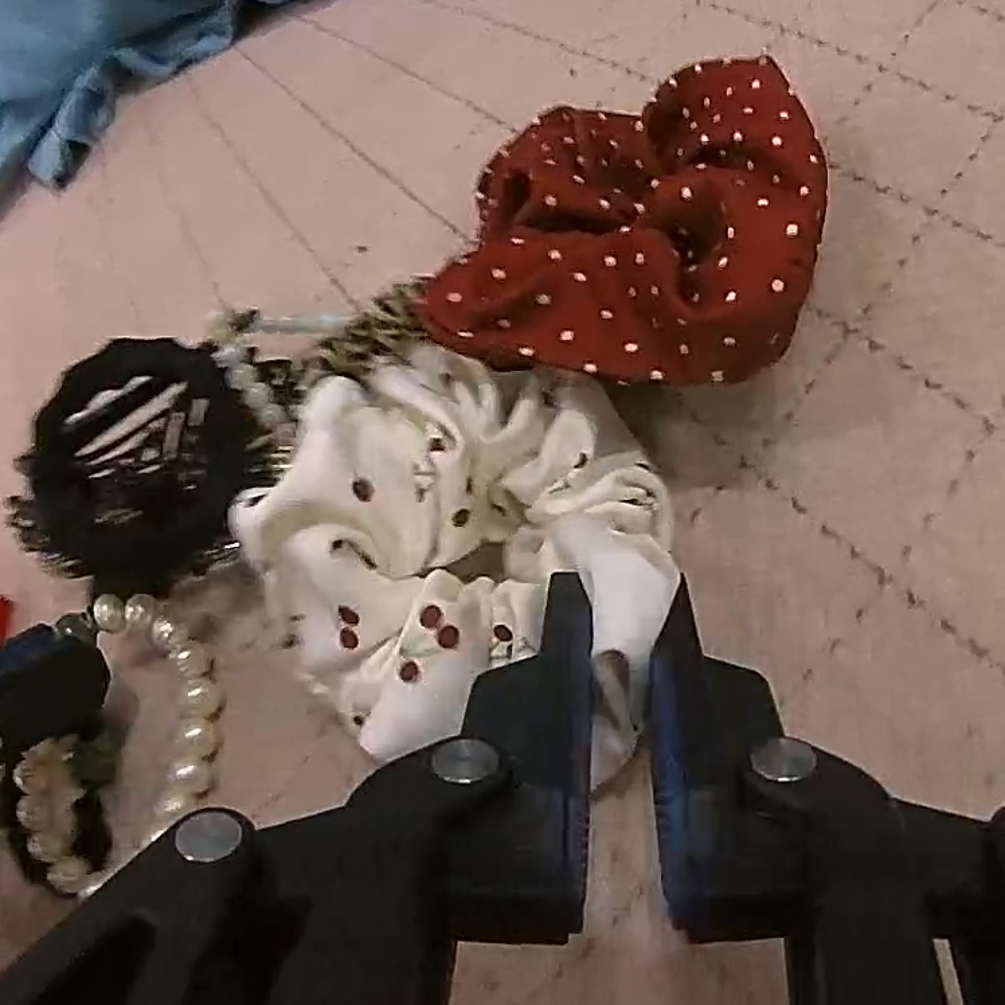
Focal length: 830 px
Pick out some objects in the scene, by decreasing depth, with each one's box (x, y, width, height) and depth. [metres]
- black hair tie: [8, 339, 267, 259]; 0.159 m
- pearl bracelet: [12, 593, 212, 305]; 0.155 m
- red polka dot scrunchie: [422, 58, 404, 325]; 0.137 m

